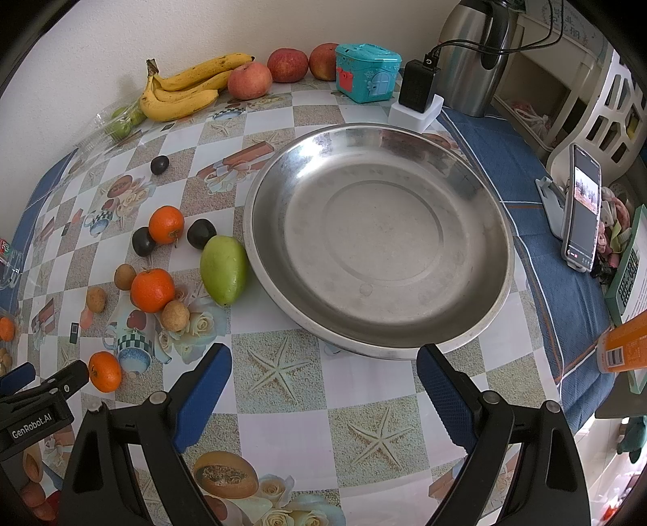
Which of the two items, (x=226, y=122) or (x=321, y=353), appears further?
(x=226, y=122)

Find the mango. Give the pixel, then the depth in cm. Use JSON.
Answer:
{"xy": [223, 263], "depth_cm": 16.3}

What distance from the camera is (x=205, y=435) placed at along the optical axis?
14.5cm

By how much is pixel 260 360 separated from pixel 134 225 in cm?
21.4

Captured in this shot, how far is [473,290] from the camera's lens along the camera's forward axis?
182 mm

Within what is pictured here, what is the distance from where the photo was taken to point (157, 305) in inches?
6.42

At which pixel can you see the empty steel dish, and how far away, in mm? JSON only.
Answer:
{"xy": [476, 283], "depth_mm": 184}

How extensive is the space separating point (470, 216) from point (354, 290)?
0.472 ft

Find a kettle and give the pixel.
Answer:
[473,56]

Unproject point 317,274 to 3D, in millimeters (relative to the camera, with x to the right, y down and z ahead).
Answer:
(-4, -3, 195)

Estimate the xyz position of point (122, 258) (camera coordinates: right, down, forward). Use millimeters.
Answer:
(-218, -22, 205)

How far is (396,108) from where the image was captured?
0.255m

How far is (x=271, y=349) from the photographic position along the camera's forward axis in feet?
0.571

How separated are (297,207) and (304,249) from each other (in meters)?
0.044

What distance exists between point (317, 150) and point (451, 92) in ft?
1.011

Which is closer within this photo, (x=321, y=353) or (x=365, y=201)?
(x=321, y=353)

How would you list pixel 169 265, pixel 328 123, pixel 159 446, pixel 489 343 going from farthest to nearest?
pixel 328 123, pixel 169 265, pixel 489 343, pixel 159 446

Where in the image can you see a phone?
(582, 211)

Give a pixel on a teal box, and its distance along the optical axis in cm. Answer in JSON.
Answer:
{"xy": [367, 72], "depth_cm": 24.7}

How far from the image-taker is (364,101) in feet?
0.972

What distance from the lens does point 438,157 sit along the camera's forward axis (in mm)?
220

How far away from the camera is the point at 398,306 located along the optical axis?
7.29 inches
